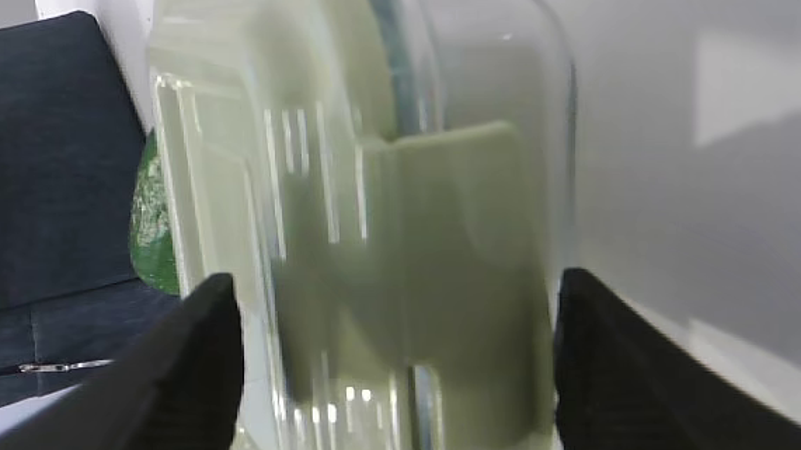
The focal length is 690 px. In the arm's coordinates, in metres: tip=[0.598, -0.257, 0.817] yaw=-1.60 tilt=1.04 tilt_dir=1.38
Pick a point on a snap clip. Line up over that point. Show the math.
Snap clip: pixel (467, 285)
Spot straight below the gripper: (393, 319)
Error right in the picture ≈ 0.024 m
Error up in the picture ≈ 0.017 m
Picture right, in the arm's axes = (cos(yaw), sin(yaw)) = (cos(-1.60), sin(-1.60)) = (-0.029, -1.000)
Picture up, in the arm's axes = (-sin(yaw), cos(yaw)) = (1.000, -0.029)
Move = error right × picture right + error up × picture up = 0.024 × (-0.029, -1.000) + 0.017 × (1.000, -0.029) = (0.016, -0.024) m
New position = tip + move = (0.598, -0.257) + (0.016, -0.024) = (0.614, -0.281) m
Distance to move = √(0.016² + (-0.024)²) = 0.029 m
Lined up before moving (within 0.02 m)? 0.029 ≥ 0.02, so no
